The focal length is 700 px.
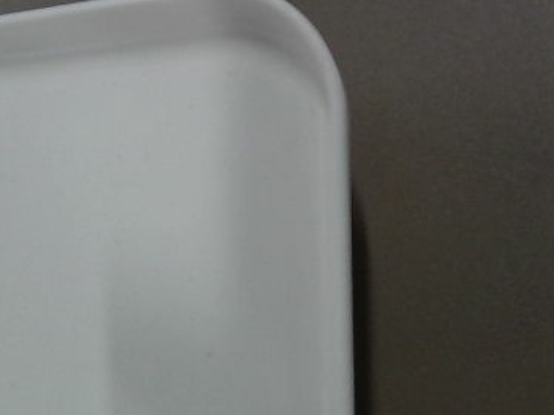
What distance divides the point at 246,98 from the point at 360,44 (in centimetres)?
3.7

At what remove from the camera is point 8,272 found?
0.22 metres

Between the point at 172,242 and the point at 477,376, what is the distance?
0.09 m

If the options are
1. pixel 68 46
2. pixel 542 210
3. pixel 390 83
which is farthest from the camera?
pixel 68 46

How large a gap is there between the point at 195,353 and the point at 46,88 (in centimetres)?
9.7

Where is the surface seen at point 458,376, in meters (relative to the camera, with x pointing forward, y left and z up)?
(0.180, -0.046, -0.043)

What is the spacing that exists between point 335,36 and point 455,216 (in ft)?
0.21

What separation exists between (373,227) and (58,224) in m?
0.10

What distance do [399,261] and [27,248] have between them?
0.378ft

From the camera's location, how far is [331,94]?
7.12 inches

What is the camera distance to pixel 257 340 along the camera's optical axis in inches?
7.52

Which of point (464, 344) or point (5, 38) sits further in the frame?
point (5, 38)

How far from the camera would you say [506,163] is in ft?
0.59

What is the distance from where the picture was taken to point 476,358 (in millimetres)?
179

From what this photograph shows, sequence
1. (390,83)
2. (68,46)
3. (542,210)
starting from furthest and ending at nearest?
(68,46) → (390,83) → (542,210)

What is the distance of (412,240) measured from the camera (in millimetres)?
188

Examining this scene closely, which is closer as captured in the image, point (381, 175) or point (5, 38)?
point (381, 175)

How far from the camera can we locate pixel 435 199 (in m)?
0.19

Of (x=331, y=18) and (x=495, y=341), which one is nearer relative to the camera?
(x=495, y=341)

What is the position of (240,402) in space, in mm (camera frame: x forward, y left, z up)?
(192, 10, -52)

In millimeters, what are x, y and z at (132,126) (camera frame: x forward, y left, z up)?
(210, 44, 25)

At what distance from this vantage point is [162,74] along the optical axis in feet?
0.68

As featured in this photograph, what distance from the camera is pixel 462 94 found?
186mm
